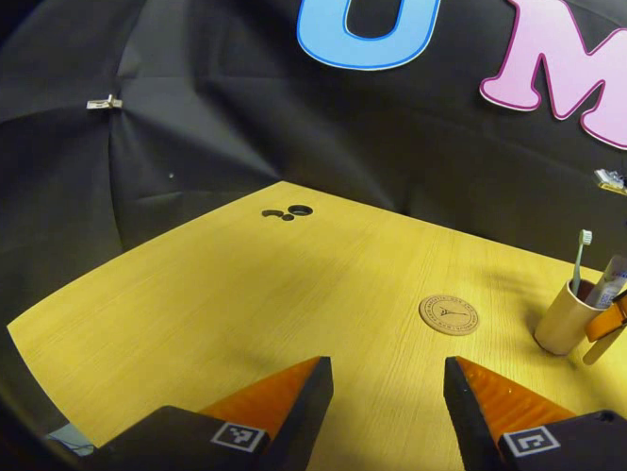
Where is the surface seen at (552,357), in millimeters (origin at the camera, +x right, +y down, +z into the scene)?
(318, 203, 290)

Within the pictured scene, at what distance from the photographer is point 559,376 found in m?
0.256

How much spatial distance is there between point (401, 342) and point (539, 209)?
1.523ft

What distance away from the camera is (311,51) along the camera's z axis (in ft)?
1.665

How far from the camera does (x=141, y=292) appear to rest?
364 millimetres

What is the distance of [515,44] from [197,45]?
2.265ft

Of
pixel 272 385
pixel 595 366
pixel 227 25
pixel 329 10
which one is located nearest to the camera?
pixel 272 385

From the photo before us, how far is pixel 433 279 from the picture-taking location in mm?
474

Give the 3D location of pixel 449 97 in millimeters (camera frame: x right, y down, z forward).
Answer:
(239, -298, 470)

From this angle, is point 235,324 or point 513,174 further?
point 513,174

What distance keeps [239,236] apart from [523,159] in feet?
1.863

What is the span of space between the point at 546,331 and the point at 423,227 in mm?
398

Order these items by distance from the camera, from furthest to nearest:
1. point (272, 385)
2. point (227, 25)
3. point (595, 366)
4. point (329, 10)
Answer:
point (227, 25) → point (329, 10) → point (595, 366) → point (272, 385)

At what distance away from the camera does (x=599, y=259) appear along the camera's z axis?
1.594 ft

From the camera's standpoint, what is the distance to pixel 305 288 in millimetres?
424

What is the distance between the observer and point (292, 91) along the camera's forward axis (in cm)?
60.1

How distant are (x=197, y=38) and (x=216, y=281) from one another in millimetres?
633

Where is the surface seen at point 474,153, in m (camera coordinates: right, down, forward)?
(0.311, -0.188, 0.515)

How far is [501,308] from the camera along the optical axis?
404 millimetres

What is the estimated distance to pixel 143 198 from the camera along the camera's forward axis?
64.6cm

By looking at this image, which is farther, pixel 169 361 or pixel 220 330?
pixel 220 330

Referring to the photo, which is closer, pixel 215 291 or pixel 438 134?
pixel 215 291

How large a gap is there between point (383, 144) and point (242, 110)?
0.345m
